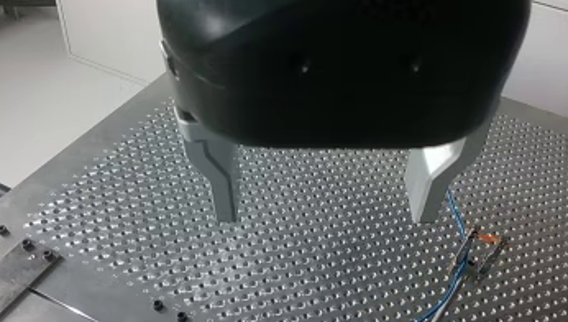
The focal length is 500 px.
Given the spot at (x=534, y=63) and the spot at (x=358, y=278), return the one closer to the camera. spot at (x=358, y=278)
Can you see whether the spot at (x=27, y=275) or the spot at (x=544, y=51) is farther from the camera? spot at (x=544, y=51)
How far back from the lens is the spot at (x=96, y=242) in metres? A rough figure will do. 0.59
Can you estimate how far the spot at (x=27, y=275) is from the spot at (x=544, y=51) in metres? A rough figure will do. 1.16
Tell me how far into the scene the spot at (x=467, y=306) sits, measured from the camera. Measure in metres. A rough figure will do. 0.58
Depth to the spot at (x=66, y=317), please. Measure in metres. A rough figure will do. 0.51
